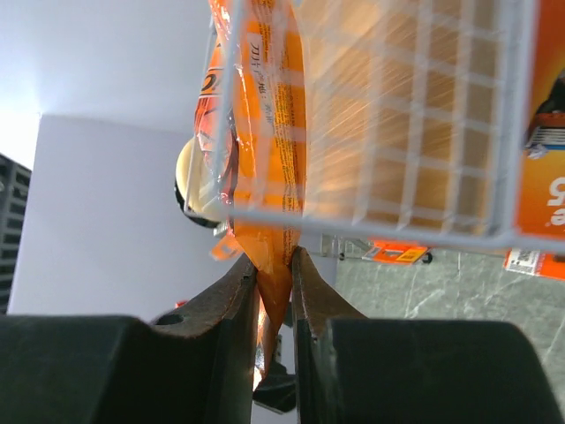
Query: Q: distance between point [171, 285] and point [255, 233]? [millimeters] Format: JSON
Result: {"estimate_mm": 933}
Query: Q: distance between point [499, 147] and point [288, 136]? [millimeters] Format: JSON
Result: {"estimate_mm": 63}
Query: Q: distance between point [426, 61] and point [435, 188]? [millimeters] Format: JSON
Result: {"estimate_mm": 37}
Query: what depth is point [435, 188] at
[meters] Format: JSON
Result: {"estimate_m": 0.097}
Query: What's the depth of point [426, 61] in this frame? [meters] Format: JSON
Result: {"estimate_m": 0.100}
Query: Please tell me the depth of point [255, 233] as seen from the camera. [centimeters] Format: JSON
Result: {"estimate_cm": 12.4}
